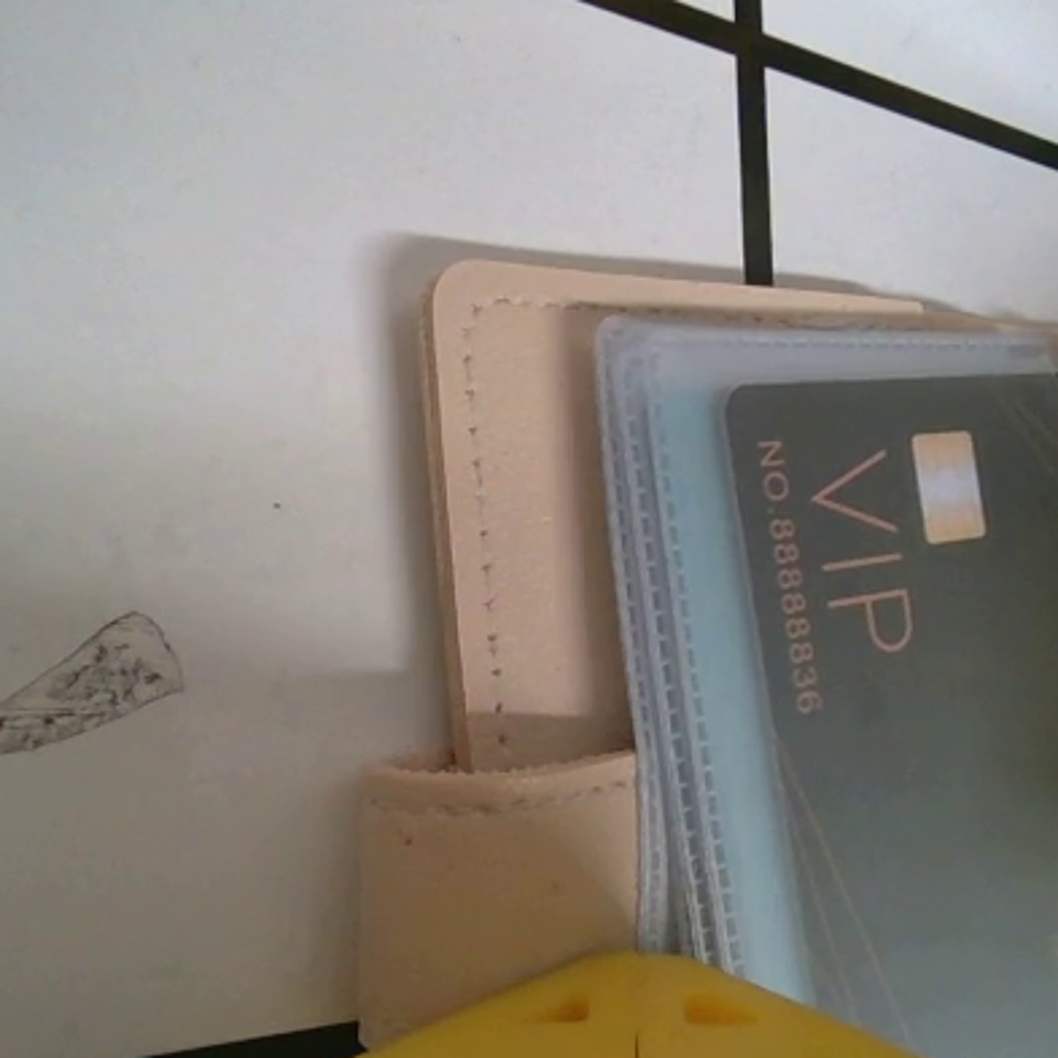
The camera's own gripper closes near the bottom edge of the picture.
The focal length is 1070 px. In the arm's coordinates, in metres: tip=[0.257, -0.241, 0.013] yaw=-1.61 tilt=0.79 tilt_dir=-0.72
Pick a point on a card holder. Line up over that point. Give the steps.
Card holder: pixel (520, 453)
Spot straight below the gripper: (606, 995)
Offset right in the picture ≈ -0.011 m
Offset up in the picture ≈ 0.050 m
Picture right, in the arm's axes = (cos(yaw), sin(yaw)) = (cos(-1.61), sin(-1.61)) = (-0.039, -0.999)
Picture up, in the arm's axes = (-sin(yaw), cos(yaw)) = (0.999, -0.039)
Move = offset right × picture right + offset up × picture up = -0.011 × (-0.039, -0.999) + 0.050 × (0.999, -0.039) = (0.050, 0.009) m
Target = tip + move = (0.257, -0.241) + (0.050, 0.009) = (0.307, -0.232) m
Distance to move = √(0.050² + 0.009²) = 0.051 m
Lined up before the move (within 0.02 m)? 0.051 ≥ 0.02, so no
